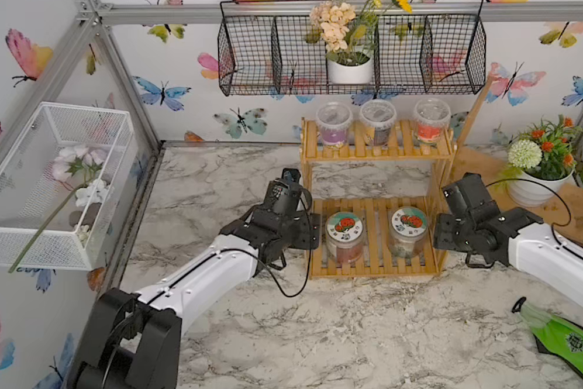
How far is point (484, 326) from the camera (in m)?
0.908
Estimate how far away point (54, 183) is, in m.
0.751
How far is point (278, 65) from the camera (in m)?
1.028
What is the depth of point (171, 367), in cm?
46.6
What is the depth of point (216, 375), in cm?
84.9
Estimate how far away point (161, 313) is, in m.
0.460
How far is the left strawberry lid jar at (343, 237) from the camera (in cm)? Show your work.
Actual size ~ 11.0 cm
Edge pixels: (343, 212), (343, 262)
Size in the image = 262 - 212 = 50 px
Focal length ~ 440 px
Depth = focal length * actual size / size in the image = 440 * 11.0 / 50 = 96.8 cm
